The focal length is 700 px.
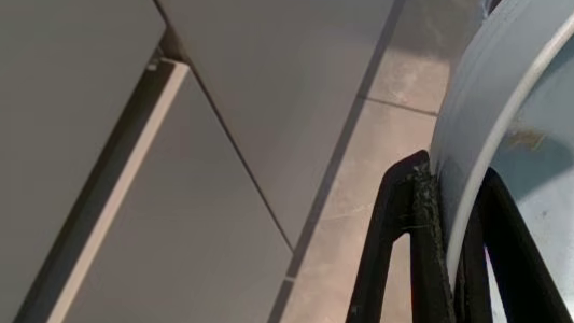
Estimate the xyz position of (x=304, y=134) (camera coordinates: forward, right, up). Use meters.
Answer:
(0.604, 0.016, 0.023)

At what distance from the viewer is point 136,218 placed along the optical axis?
398mm

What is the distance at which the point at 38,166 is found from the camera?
32.1cm

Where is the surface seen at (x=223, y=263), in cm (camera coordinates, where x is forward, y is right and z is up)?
(52.4, -4.5, -7.6)

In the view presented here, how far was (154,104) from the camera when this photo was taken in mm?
399

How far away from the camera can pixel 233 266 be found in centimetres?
54.3

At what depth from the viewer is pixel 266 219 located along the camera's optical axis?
579 millimetres

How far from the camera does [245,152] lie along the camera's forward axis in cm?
50.6

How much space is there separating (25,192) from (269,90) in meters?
0.228

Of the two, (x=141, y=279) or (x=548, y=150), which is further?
(x=141, y=279)

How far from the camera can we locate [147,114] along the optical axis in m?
0.396

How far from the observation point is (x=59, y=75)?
0.317m

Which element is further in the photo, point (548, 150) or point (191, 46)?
point (191, 46)

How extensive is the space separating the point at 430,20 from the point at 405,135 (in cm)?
13.5

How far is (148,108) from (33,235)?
0.098 meters

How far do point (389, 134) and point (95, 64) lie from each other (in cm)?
48.5

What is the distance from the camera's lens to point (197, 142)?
1.442 ft

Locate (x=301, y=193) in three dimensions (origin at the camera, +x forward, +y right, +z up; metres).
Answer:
(0.647, 0.014, -0.030)

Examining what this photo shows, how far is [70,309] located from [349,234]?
0.463 metres

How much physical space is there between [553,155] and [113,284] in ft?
0.925
